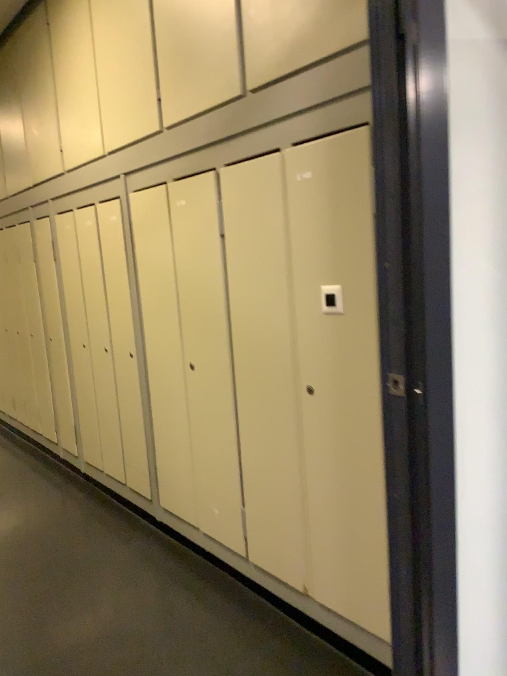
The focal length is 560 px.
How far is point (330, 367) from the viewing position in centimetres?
181

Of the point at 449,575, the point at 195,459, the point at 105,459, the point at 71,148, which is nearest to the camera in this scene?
the point at 449,575

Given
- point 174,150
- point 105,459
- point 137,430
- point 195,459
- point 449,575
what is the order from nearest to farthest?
point 449,575
point 174,150
point 195,459
point 137,430
point 105,459

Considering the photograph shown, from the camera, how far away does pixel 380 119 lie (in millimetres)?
1349

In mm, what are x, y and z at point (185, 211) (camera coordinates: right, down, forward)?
(-283, -501, 2355)

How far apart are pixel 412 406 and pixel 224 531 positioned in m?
1.37

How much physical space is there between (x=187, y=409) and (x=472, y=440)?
1385 millimetres

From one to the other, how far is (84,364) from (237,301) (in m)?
1.70

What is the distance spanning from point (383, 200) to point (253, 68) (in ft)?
2.77

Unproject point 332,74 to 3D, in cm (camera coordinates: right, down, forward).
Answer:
(24, -75, 164)

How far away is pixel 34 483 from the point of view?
12.5 ft

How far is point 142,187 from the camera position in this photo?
2629 millimetres

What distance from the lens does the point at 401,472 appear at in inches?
56.8

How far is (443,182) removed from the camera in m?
1.23

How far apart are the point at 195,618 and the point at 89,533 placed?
1019mm

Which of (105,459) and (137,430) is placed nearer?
(137,430)

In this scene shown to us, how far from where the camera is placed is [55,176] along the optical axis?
3.47m

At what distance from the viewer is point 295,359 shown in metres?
1.94

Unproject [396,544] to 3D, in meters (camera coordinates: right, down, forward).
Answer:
(0.38, 0.56, 1.48)

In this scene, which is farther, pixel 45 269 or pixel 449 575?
pixel 45 269

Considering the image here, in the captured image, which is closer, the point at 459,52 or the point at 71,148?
the point at 459,52

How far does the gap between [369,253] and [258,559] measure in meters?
1.36

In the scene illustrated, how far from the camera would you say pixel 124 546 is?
287 centimetres
